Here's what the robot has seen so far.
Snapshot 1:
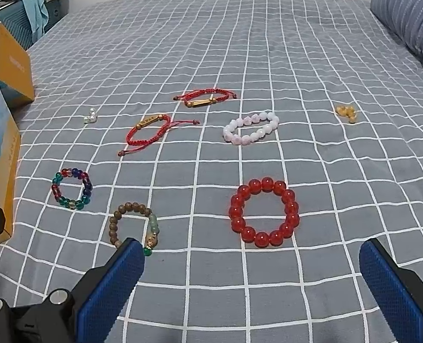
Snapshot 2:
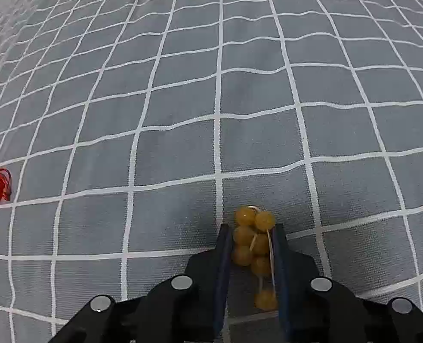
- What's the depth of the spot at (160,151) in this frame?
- Relative to the camera, the spot at (160,151) sits at a depth of 149 millimetres.
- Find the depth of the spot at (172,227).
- The estimated depth of the spot at (172,227) from the camera is 129 millimetres.
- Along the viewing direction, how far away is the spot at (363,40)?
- The camera sees the spot at (363,40) at a depth of 173 millimetres.
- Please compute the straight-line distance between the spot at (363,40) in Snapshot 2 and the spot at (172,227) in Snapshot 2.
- The distance of the spot at (363,40) in Snapshot 2 from the spot at (172,227) in Snapshot 2 is about 201 millimetres.
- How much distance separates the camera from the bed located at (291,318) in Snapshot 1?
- From the lens, the bed located at (291,318) in Snapshot 1 is about 180 millimetres away.
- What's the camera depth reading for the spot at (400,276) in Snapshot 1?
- Along the camera's viewing axis, the spot at (400,276) in Snapshot 1 is 70 millimetres out.
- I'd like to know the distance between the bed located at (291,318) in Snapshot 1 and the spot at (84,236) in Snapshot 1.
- Measured point to point, the bed located at (291,318) in Snapshot 1 and the spot at (84,236) in Snapshot 1 are 219 millimetres apart.
